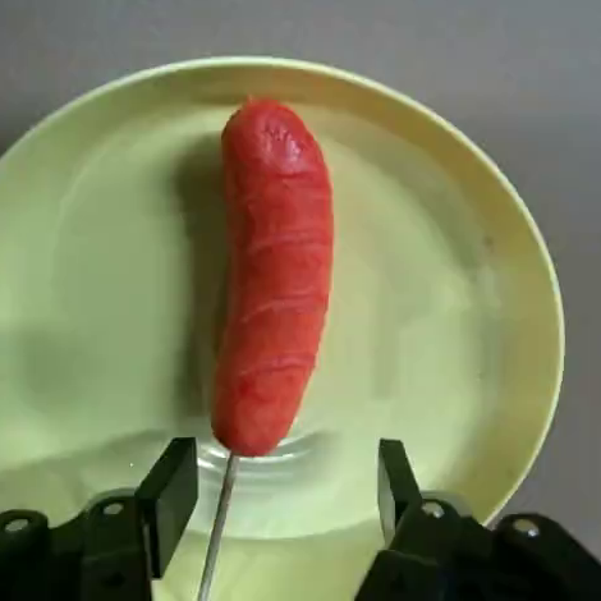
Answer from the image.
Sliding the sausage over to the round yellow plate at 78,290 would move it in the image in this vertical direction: down.
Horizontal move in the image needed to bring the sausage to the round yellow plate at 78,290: left.
